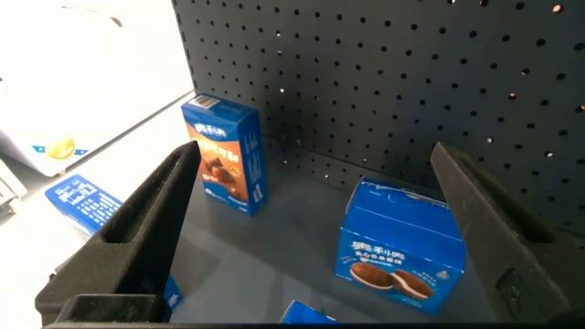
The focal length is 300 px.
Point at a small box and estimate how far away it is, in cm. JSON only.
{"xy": [224, 155], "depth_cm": 35.6}
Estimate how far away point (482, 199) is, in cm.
9.2
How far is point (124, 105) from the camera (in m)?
2.123
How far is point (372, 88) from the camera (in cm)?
33.9
